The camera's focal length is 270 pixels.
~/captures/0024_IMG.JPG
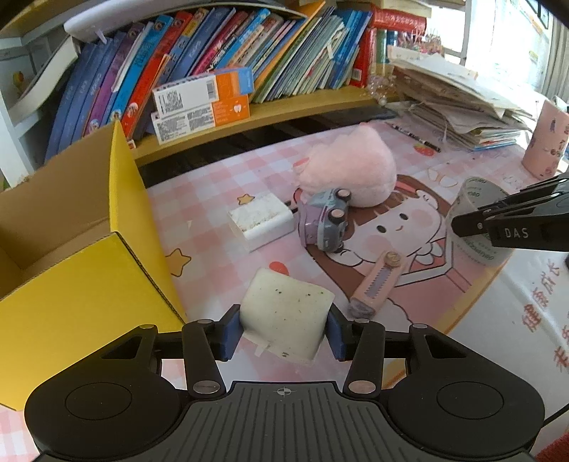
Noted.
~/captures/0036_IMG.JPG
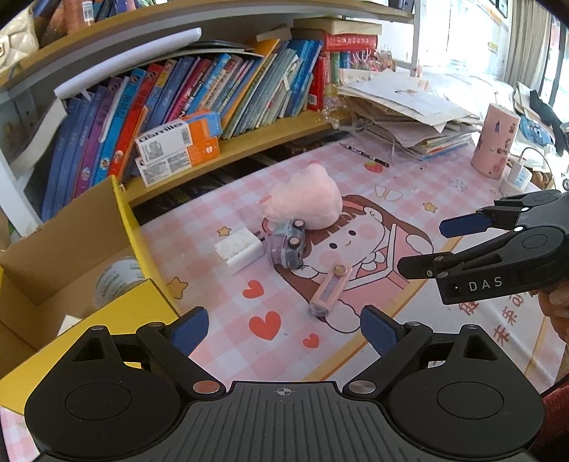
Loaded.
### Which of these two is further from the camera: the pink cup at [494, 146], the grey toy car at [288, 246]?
The pink cup is the farther one.

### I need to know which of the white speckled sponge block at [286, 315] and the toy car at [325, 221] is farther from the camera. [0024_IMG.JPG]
The toy car is farther.

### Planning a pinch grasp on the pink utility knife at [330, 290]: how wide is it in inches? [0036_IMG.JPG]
1.0 inches, roughly.

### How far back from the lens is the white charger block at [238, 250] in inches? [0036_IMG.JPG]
It's about 12.2 inches away.

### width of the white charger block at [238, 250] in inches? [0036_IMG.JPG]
The white charger block at [238, 250]: about 2.0 inches.

